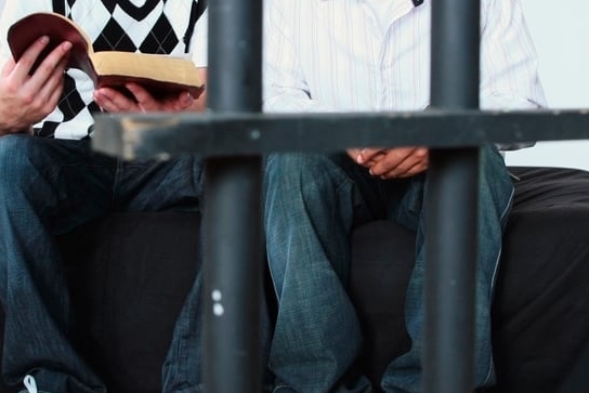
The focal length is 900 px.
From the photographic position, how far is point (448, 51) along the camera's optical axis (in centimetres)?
48

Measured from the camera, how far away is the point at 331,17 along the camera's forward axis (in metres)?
1.54

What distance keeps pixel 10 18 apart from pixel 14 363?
1.90ft

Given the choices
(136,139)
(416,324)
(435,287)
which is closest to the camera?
(136,139)

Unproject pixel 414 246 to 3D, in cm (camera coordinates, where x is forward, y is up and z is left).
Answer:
(130, -7, -17)

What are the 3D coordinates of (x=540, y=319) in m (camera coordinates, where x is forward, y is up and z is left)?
(1.25, -0.17, -0.34)

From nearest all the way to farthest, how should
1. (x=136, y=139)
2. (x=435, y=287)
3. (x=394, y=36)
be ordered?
(x=136, y=139), (x=435, y=287), (x=394, y=36)

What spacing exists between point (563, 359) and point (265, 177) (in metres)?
0.48

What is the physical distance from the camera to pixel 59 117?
1.61 meters

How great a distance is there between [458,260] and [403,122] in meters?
0.09

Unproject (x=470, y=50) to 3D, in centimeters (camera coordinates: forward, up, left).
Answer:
(48, 8, -10)

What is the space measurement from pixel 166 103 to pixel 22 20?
0.24 m

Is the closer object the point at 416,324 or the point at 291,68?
the point at 416,324

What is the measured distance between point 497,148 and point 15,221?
0.72 meters

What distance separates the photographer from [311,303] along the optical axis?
1227 millimetres

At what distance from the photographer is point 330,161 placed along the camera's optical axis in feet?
4.30

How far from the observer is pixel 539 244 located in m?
1.25

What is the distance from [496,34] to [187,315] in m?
0.65

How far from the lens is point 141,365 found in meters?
1.39

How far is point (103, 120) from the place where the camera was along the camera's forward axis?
41 cm

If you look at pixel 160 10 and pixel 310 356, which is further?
pixel 160 10

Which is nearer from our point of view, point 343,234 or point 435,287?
point 435,287

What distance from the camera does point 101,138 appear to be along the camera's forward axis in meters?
0.41
